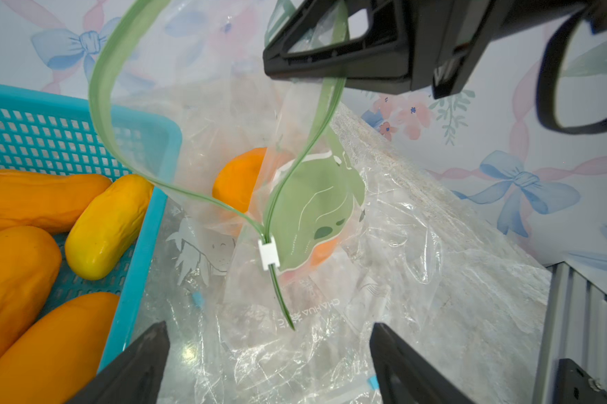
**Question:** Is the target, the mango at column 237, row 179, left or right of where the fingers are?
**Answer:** Left.

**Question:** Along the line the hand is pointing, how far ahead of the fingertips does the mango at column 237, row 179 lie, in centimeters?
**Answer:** Around 13.7 centimeters.

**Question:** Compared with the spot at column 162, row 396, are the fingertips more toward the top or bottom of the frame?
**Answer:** Top.

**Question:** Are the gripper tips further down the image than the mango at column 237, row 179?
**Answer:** Yes.

